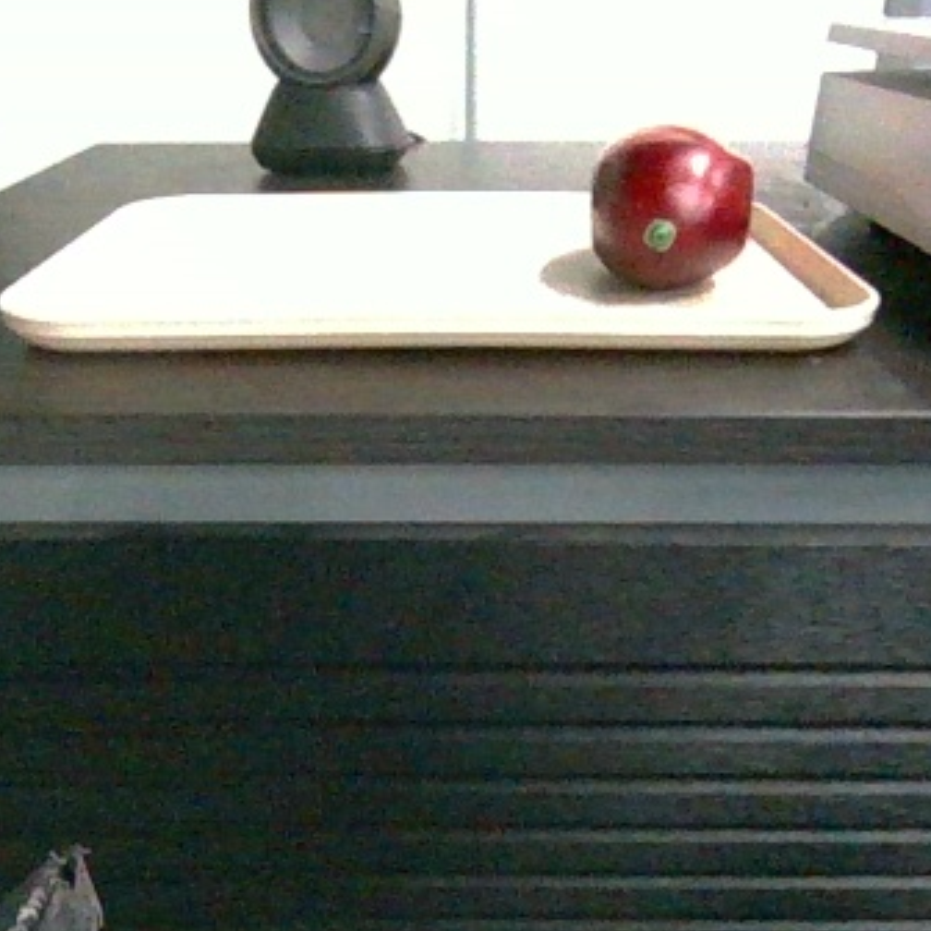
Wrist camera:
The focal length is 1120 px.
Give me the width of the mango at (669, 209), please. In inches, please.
2.4 in

